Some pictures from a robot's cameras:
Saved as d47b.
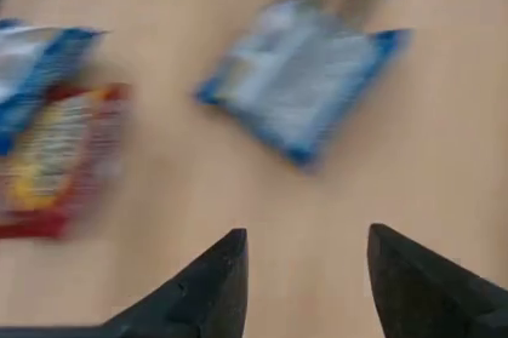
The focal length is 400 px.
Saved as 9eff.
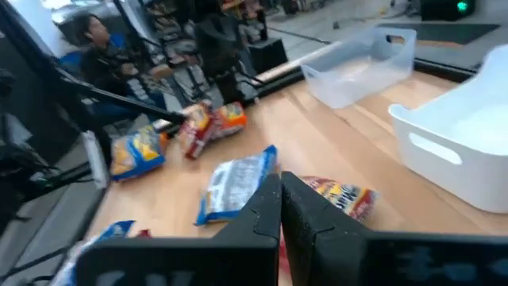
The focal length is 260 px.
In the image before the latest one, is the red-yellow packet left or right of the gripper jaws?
Left
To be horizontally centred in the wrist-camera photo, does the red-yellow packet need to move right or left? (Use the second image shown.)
Left
